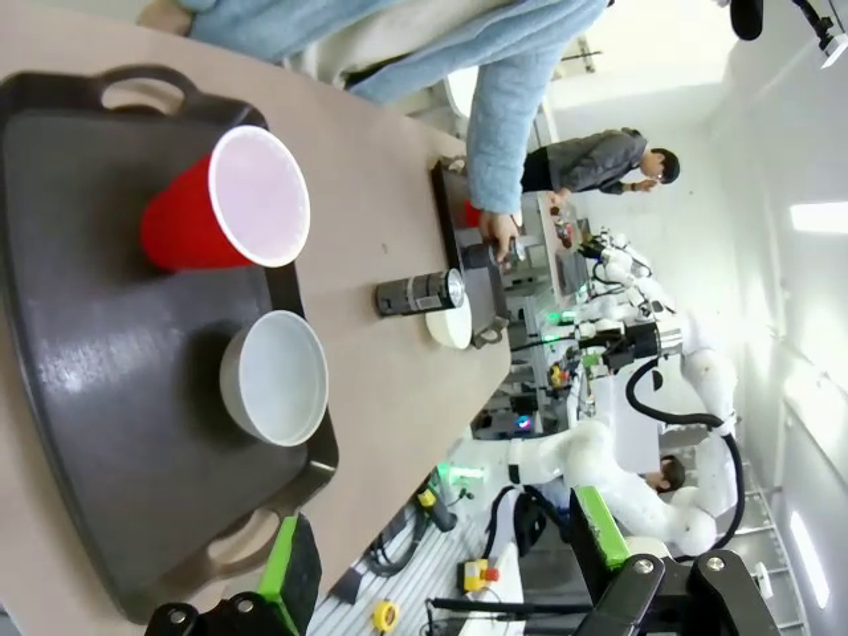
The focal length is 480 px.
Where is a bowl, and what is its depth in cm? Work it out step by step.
Position in the image: (274, 378)
Edge pixels: (274, 312), (274, 443)
Apparent span = 443 − 312 = 131 px
Actual span ≈ 11.3 cm
Depth = focal length × actual span / apparent span = 480 × 11.3 / 131 = 41.4 cm
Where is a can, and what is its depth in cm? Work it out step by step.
Position in the image: (428, 292)
Edge pixels: (375, 304), (462, 286)
Apparent span = √((462 − 375)² + (304 − 286)²) = 89 px
Actual span ≈ 11.8 cm
Depth = focal length × actual span / apparent span = 480 × 11.8 / 89 = 63.6 cm
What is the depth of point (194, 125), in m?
0.384
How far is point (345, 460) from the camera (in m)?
0.542
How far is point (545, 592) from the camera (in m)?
3.244
